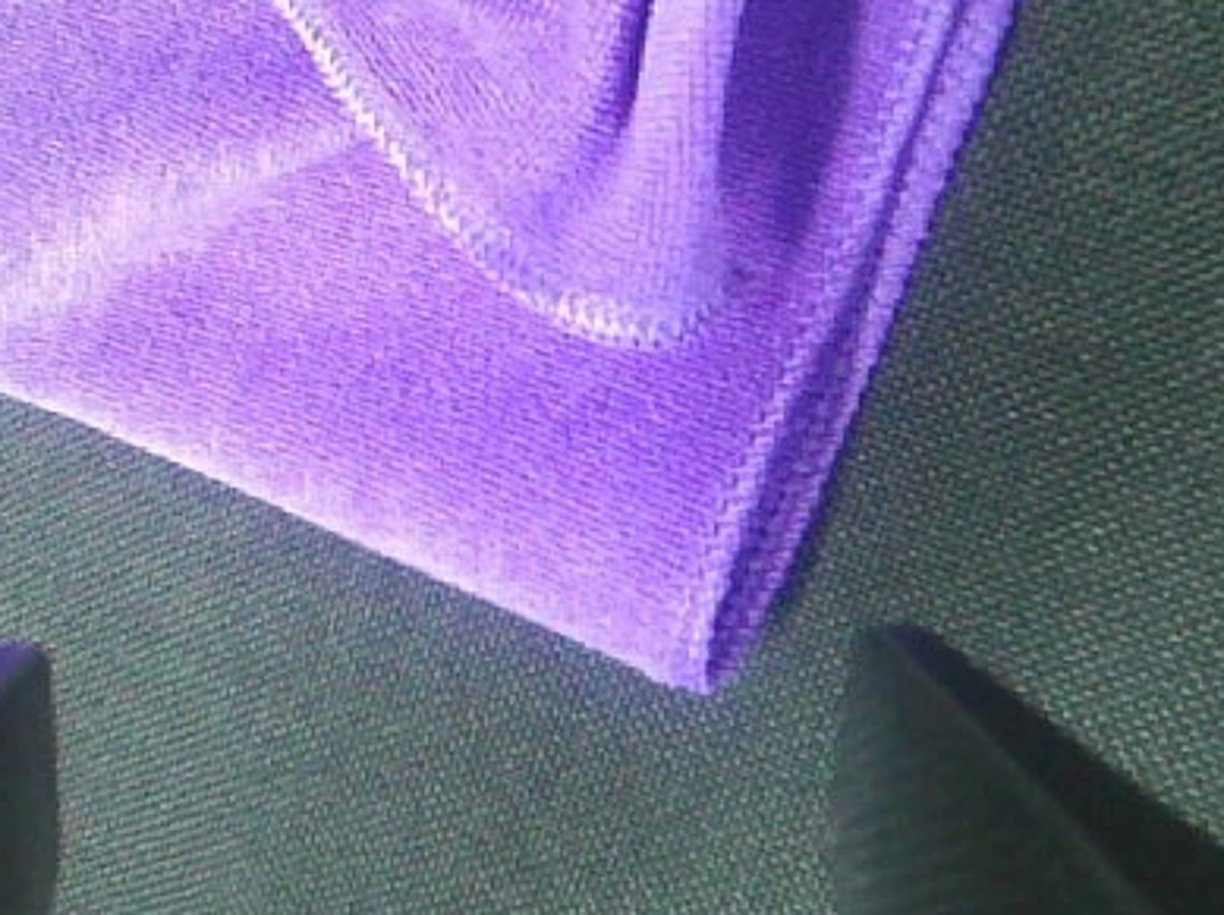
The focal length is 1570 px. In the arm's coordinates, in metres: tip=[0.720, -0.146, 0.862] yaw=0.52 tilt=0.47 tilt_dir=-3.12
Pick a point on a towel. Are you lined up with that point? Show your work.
Towel: at (404, 83)
Spot straight below the gripper: (771, 429)
Error right in the picture ≈ -0.046 m
Error up in the picture ≈ 0.053 m
Picture right, in the arm's axes = (cos(yaw), sin(yaw)) = (cos(0.52), sin(0.52)) = (0.868, 0.497)
Picture up, in the arm's axes = (-sin(yaw), cos(yaw)) = (-0.497, 0.868)
Move = error right × picture right + error up × picture up = -0.046 × (0.868, 0.497) + 0.053 × (-0.497, 0.868) = (-0.066, 0.023) m
New position = tip + move = (0.720, -0.146) + (-0.066, 0.023) = (0.654, -0.123) m
Length of the move = √((-0.066)² + 0.023²) = 0.070 m
Lined up (within 0.02 m)? 0.070 ≥ 0.02, so no
